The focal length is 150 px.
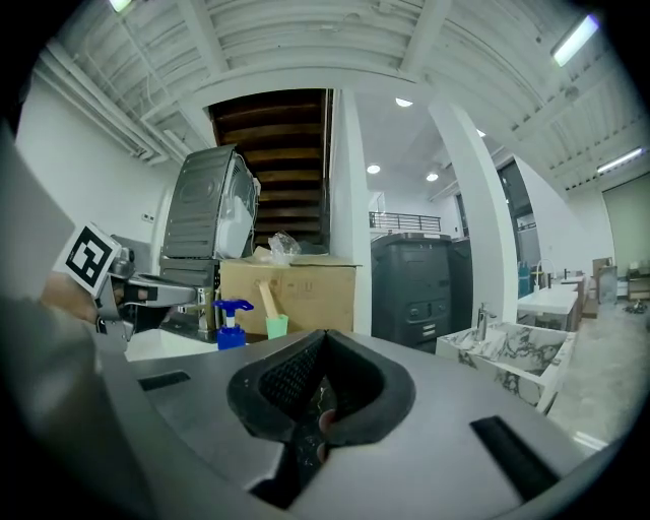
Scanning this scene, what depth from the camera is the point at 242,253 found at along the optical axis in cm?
107.0

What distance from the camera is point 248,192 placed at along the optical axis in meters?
1.202

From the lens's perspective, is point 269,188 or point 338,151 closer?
point 338,151

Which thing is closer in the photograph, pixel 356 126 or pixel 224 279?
pixel 224 279

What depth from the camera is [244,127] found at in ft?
4.593

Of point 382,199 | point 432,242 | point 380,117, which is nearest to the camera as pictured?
point 432,242

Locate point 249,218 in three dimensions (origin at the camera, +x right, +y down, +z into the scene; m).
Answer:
(-0.636, -0.301, 1.176)

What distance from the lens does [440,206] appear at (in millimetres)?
4124

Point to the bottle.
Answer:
(231, 326)

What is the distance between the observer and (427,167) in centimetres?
289.0

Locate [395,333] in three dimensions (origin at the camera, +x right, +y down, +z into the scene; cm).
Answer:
(42.0, 47.6, 82.8)

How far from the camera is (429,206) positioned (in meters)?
4.089

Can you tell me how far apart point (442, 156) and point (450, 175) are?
2.841 ft

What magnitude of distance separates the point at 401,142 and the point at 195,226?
10.809 ft

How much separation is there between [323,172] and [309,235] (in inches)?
42.30

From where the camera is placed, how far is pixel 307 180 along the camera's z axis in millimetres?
1873

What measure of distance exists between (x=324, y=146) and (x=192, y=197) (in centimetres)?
145.7

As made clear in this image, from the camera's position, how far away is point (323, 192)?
6.785 feet
